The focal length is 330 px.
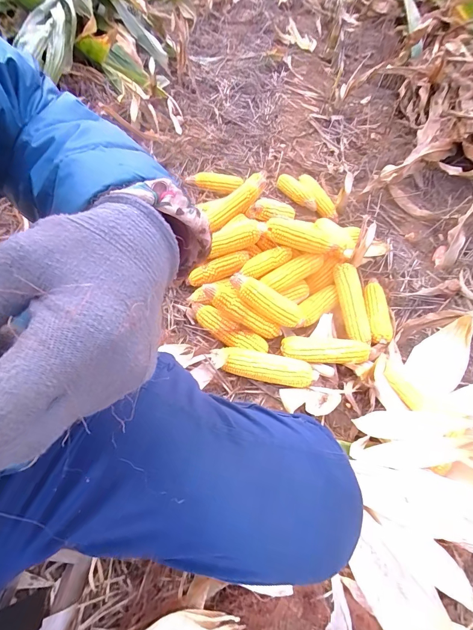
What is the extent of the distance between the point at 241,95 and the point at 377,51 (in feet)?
3.10

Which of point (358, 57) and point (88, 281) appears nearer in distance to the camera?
point (88, 281)

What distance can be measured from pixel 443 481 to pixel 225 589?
39.8 centimetres

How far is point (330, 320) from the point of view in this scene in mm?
789

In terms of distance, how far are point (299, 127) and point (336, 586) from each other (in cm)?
153.4

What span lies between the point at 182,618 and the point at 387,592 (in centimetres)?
32.3

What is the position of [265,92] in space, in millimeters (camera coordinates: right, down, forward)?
(135, -1030, 1549)

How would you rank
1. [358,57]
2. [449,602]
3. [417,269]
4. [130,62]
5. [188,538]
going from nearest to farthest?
[188,538]
[449,602]
[417,269]
[130,62]
[358,57]

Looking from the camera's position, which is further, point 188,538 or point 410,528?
point 410,528

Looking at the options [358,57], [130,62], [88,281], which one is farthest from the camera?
[358,57]

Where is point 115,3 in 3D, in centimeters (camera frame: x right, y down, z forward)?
(-59.2, -152.0, 163.3)

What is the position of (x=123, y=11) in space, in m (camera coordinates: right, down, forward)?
(-0.547, -1.475, 1.622)

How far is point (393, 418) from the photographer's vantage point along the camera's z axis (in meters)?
0.64

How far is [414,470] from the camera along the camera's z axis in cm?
58.7

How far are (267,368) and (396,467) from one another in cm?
29.0

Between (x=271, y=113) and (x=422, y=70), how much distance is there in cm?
59.6

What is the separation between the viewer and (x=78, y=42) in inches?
54.97

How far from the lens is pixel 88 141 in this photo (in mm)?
202

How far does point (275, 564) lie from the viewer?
9.38 inches

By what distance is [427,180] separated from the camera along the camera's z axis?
1181mm

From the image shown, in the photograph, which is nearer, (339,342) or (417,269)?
(339,342)

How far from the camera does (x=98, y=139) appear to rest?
0.666 ft

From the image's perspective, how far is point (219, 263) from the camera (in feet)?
2.60
